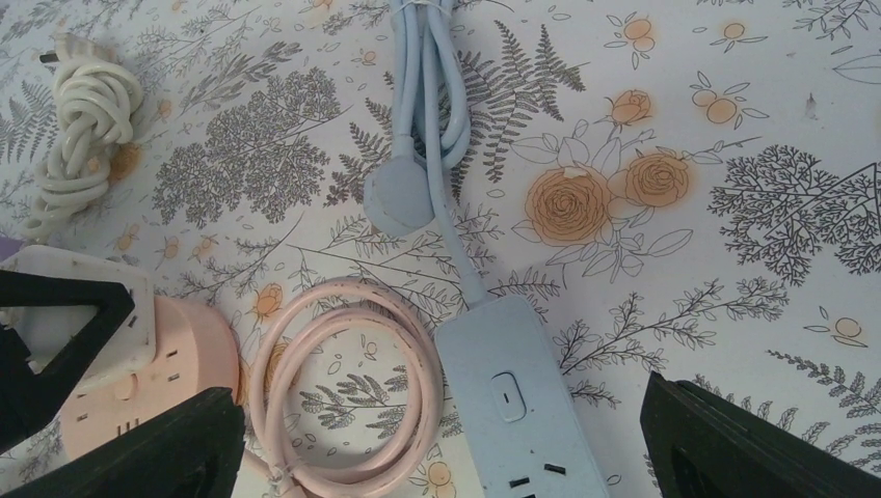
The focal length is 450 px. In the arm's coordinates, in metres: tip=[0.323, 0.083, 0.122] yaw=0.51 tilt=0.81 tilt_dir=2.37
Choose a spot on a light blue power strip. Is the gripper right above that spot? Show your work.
Light blue power strip: pixel (519, 405)
Spot straight below the gripper: (519, 407)
Error right in the image ~ 0.000 m
Error up in the image ~ 0.001 m
Image right, in the arm's axes = (cos(yaw), sin(yaw)) = (cos(0.51), sin(0.51)) = (0.873, 0.488)
Image up, in the arm's axes = (-sin(yaw), cos(yaw)) = (-0.488, 0.873)
Move = error right * image right + error up * image up = 0.000 * (0.873, 0.488) + 0.001 * (-0.488, 0.873) = (0.000, 0.001) m
Goal = tip + move = (0.323, 0.083) + (0.000, 0.001) = (0.323, 0.084) m
Length of the move = sqrt(0.000**2 + 0.001**2) = 0.001 m
Lined up (within 0.02 m)? 0.001 < 0.02, so yes
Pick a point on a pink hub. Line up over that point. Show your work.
Pink hub: pixel (166, 379)
Spot straight below the gripper: (519, 407)
Error right in the image ~ -0.182 m
Error up in the image ~ 0.012 m
Image right, in the arm's axes = (cos(yaw), sin(yaw)) = (cos(0.51), sin(0.51)) = (0.873, 0.488)
Image up, in the arm's axes = (-sin(yaw), cos(yaw)) = (-0.488, 0.873)
Move = error right * image right + error up * image up = -0.182 * (0.873, 0.488) + 0.012 * (-0.488, 0.873) = (-0.165, -0.078) m
Goal = tip + move = (0.323, 0.083) + (-0.165, -0.078) = (0.158, 0.005) m
Length of the move = sqrt((-0.165)**2 + (-0.078)**2) = 0.183 m
Lined up before the move (within 0.02 m)? 0.183 >= 0.02, so no
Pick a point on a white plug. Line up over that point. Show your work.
White plug: pixel (116, 338)
Spot straight below the gripper: (519, 407)
Error right in the image ~ -0.189 m
Error up in the image ~ 0.030 m
Image right, in the arm's axes = (cos(yaw), sin(yaw)) = (cos(0.51), sin(0.51)) = (0.873, 0.488)
Image up, in the arm's axes = (-sin(yaw), cos(yaw)) = (-0.488, 0.873)
Move = error right * image right + error up * image up = -0.189 * (0.873, 0.488) + 0.030 * (-0.488, 0.873) = (-0.180, -0.066) m
Goal = tip + move = (0.323, 0.083) + (-0.180, -0.066) = (0.143, 0.017) m
Length of the move = sqrt((-0.180)**2 + (-0.066)**2) = 0.192 m
Lined up before the move (within 0.02 m)? 0.192 >= 0.02, so no
